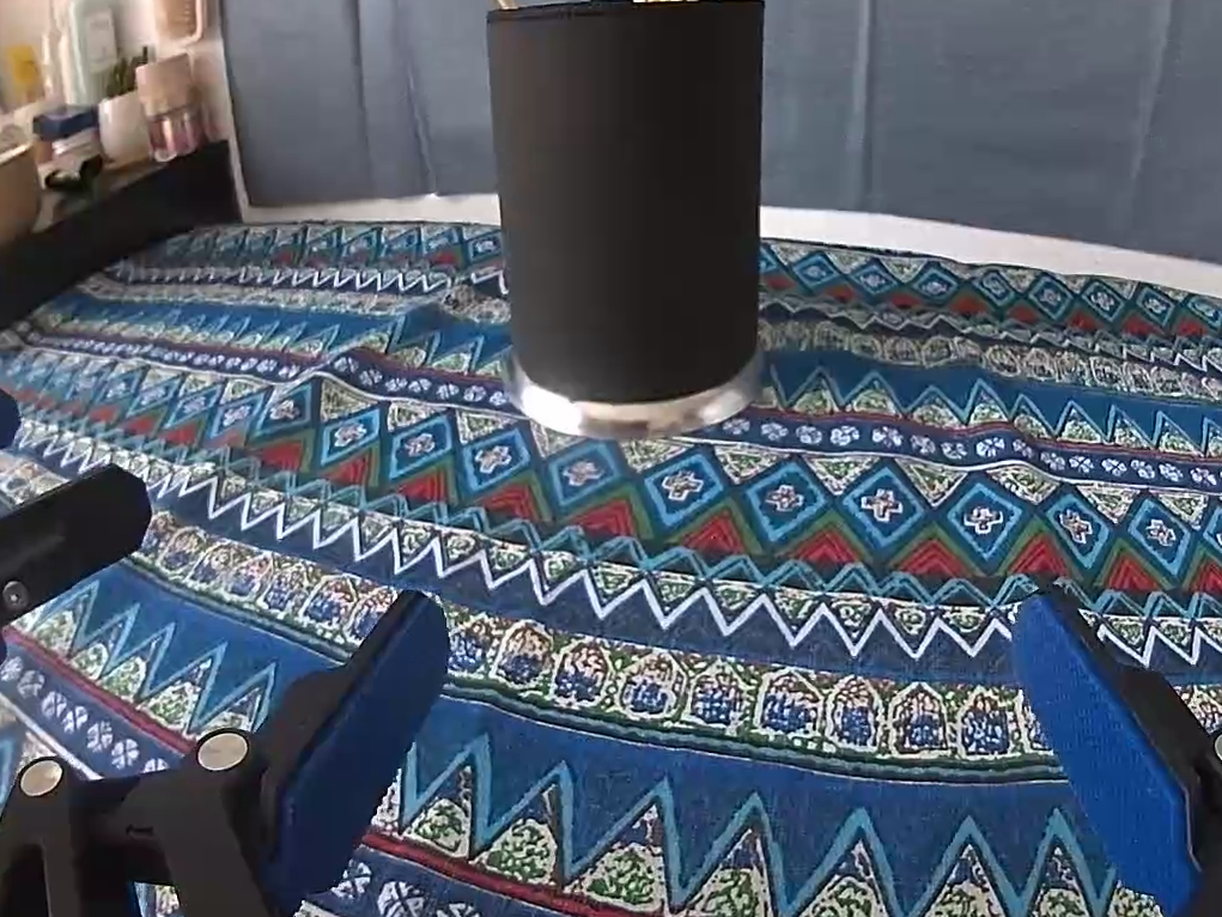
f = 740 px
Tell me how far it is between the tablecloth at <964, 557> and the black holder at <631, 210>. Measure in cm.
17
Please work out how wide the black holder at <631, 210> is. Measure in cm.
10
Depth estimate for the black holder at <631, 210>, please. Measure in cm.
25
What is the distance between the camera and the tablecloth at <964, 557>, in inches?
9
